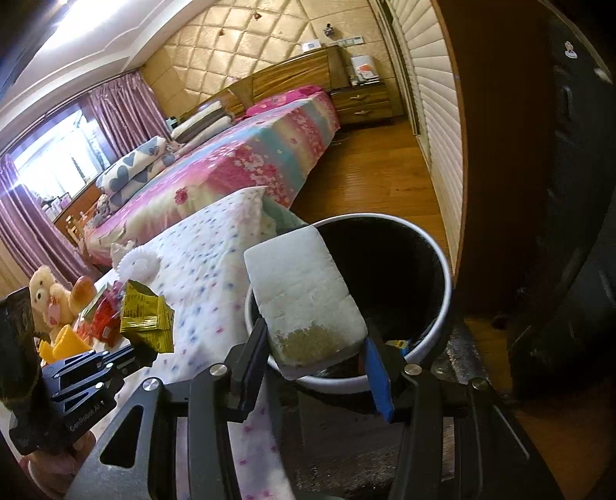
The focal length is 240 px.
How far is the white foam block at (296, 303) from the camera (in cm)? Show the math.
Actual size ≈ 4.4 cm
Edge pixels: (264, 318), (345, 282)
Size in pixels = sqrt((345 - 264)^2 + (318 - 282)^2) = 89 px
Depth = focal length * actual size / size in pixels = 240 * 4.4 / 89 = 11.9 cm
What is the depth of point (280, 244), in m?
0.14
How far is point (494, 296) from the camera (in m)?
0.47
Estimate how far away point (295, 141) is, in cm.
110.3
